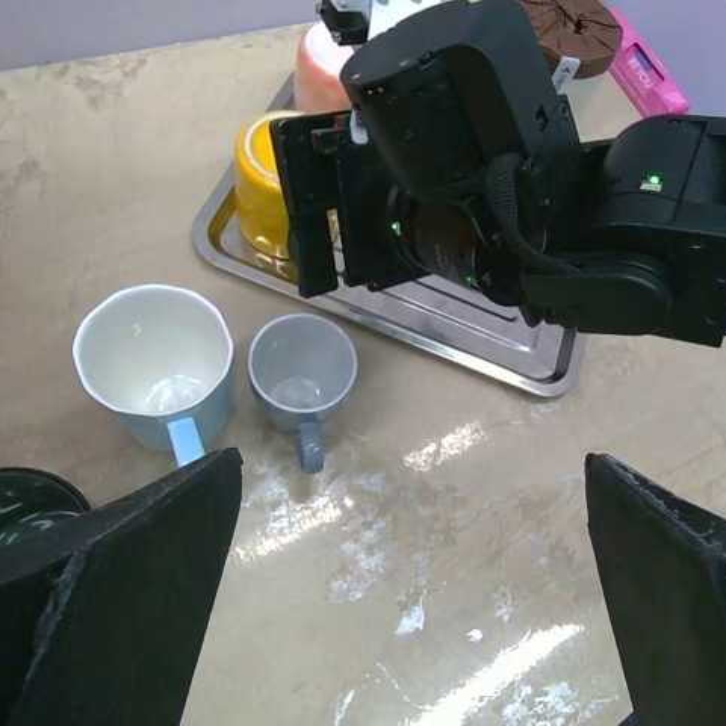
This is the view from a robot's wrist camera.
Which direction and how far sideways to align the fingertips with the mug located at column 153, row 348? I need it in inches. My estimate is 6.9 in left.
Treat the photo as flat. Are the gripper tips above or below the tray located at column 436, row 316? The gripper tips appear below the tray located at column 436, row 316 in the photo.
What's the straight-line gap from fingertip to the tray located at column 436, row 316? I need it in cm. It's 37.1 cm.
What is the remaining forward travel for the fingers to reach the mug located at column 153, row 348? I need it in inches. 7.0 in from the fingertips.
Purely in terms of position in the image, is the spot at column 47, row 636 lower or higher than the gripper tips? In the image, the spot at column 47, row 636 appears lower than the gripper tips.
